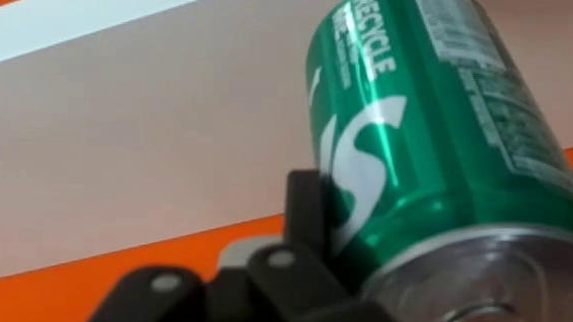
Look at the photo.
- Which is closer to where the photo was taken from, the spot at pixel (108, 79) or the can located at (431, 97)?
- That would be the can located at (431, 97).
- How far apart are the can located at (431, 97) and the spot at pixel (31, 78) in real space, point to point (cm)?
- Estimated: 18.0 cm.
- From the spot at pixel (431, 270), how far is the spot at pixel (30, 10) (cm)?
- Around 19.9 cm, point to point.
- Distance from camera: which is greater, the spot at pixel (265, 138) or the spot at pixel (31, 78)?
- My answer is the spot at pixel (265, 138).
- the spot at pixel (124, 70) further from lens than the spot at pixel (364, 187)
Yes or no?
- Yes.
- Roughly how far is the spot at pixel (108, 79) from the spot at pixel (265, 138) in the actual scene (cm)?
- 8.5 cm or so.
